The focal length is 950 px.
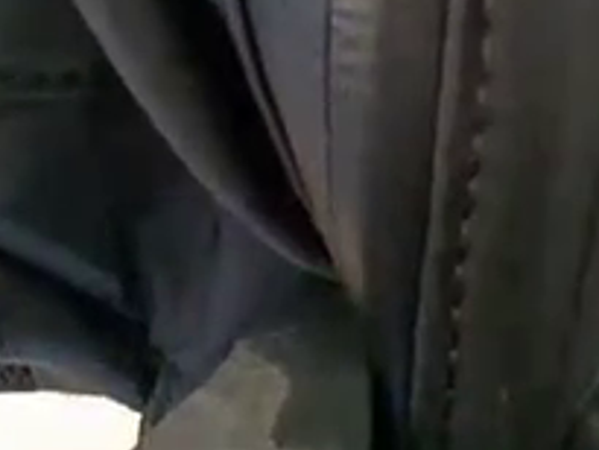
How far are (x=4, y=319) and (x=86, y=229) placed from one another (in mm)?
19

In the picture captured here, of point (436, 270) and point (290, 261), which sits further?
point (290, 261)

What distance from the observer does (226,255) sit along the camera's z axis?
4.23 inches

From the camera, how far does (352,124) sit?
0.230 ft

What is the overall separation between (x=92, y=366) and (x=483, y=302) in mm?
75

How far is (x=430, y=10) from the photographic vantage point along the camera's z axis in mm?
64

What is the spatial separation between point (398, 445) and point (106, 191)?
5.5 centimetres

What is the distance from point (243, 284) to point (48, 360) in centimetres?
3.9

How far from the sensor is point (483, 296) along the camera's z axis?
2.75 inches

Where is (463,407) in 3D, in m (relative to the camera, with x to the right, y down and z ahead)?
(0.012, 0.013, 0.071)

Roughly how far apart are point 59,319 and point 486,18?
3.29 inches

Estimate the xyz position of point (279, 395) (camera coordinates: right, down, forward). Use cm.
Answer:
(-0.1, 1.2, 6.8)

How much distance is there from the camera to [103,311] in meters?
0.129

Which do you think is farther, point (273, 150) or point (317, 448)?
point (273, 150)

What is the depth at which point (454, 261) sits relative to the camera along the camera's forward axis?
0.070 metres

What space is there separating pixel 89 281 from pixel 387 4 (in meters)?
0.072

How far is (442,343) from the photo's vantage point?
7.1cm

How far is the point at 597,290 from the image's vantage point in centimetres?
7.0

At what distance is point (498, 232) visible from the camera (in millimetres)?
69

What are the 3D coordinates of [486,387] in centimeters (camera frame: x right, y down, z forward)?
(1.4, 1.2, 7.1)
